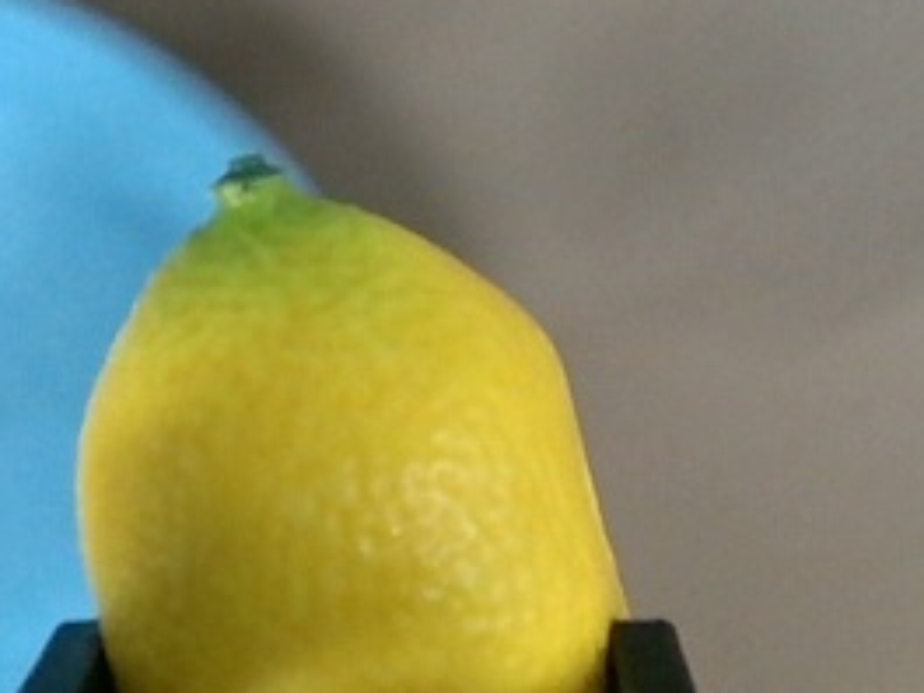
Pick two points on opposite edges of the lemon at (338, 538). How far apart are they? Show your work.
Physical size: about 5.6 cm
Edges: (101, 600), (585, 474)
Size in the image = sqrt((585 - 101)^2 + (600 - 474)^2) = 500 px
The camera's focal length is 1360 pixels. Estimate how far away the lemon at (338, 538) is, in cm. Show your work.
Distance from the camera = focal length * physical size / size in the image = 1360 * 5.6 / 500 = 15.2 cm
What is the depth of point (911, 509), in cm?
29.2
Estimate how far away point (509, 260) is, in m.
0.273
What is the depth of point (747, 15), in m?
0.254
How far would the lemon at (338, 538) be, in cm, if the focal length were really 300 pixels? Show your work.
Distance from the camera = focal length * physical size / size in the image = 300 * 5.6 / 500 = 3.4 cm
